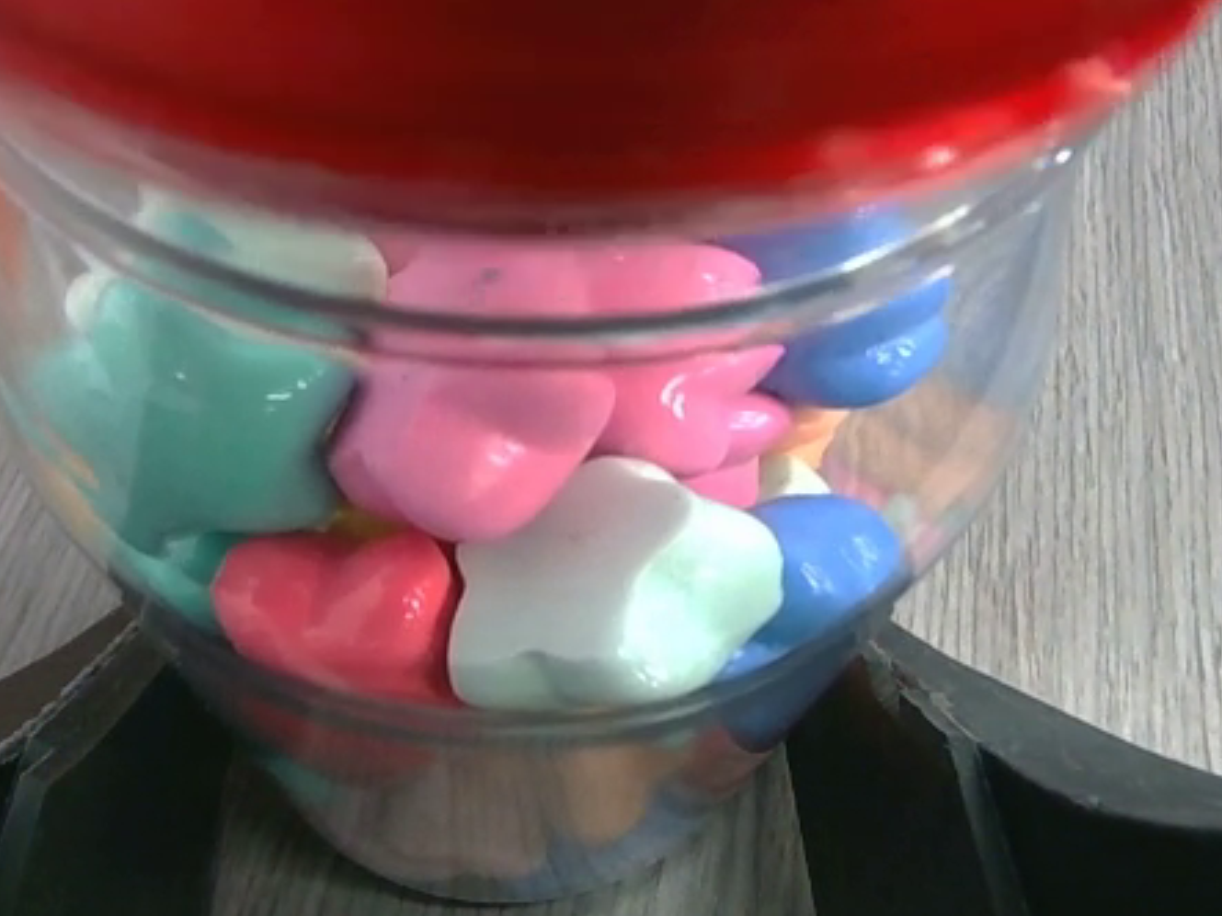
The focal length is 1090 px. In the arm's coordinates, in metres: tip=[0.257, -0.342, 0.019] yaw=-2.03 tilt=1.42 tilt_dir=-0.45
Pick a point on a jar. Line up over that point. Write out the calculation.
Jar: pixel (514, 509)
Spot straight below the gripper: (514, 615)
Error right in the image ≈ 0.002 m
Error up in the image ≈ -0.027 m (measured in the arm's xy plane; from this camera angle, the point appears above the landing spot)
Image right, in the arm's axes = (cos(yaw), sin(yaw)) = (cos(-2.03), sin(-2.03)) = (-0.443, -0.896)
Image up, in the arm's axes = (-sin(yaw), cos(yaw)) = (0.896, -0.443)
Move = error right · image right + error up · image up = 0.002 · (-0.443, -0.896) + (-0.027) · (0.896, -0.443) = (-0.025, 0.010) m
Goal = tip + move = (0.257, -0.342) + (-0.025, 0.010) = (0.232, -0.332) m
Distance to move = √((-0.025)² + 0.010²) = 0.027 m
Already lined up (within 0.02 m)? 0.027 ≥ 0.02, so no
